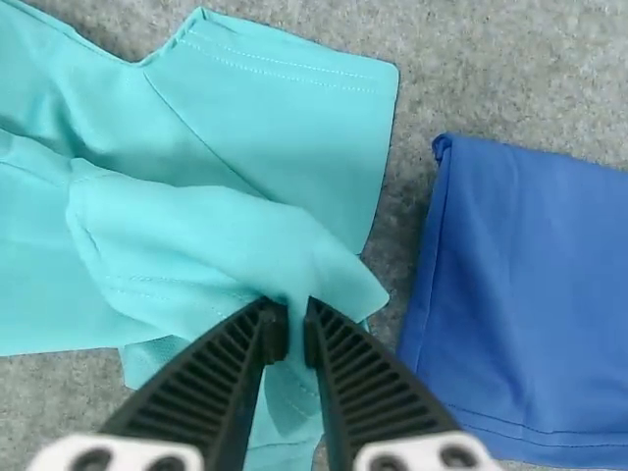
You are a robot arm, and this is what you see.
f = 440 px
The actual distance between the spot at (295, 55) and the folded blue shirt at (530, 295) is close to 17.1 cm.
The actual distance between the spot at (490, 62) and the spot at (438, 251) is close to 11.5 cm.
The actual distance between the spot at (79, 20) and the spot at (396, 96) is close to 16.0 cm.
